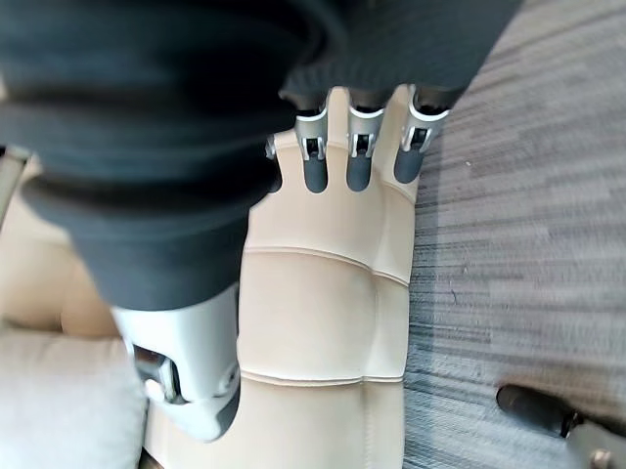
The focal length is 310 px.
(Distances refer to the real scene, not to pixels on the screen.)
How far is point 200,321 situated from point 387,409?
0.546 meters

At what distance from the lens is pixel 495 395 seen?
0.572m

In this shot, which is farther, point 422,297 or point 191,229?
point 422,297

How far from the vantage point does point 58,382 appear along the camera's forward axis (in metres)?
0.478

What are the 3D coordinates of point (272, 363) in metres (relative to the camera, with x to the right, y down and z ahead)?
(-0.031, 0.136, 0.367)

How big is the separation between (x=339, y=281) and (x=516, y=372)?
0.423 meters

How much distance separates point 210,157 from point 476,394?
27.64 inches

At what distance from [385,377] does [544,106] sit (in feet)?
2.106

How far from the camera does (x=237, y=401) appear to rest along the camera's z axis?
0.361 feet

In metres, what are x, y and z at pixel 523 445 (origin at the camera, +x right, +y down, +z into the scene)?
(0.390, 0.339, 0.531)

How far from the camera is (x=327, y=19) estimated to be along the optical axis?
0.061 m

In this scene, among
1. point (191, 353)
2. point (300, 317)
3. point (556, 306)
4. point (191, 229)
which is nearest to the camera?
point (191, 229)

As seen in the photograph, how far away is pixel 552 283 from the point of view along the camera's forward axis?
568 mm

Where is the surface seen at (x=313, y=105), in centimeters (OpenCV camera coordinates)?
(0.6, -5.7, 12.3)

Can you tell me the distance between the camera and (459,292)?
645 mm

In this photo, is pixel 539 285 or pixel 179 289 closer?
pixel 179 289

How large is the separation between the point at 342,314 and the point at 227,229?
36.0 centimetres

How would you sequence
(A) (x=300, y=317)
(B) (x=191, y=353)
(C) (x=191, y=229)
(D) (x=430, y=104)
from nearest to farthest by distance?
(C) (x=191, y=229) → (B) (x=191, y=353) → (D) (x=430, y=104) → (A) (x=300, y=317)

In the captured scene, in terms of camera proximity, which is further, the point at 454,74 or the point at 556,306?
the point at 556,306

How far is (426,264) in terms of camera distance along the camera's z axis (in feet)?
2.276

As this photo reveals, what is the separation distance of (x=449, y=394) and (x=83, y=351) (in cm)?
66.7

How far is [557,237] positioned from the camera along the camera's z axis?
57.8 centimetres

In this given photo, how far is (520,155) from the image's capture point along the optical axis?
64.2 cm
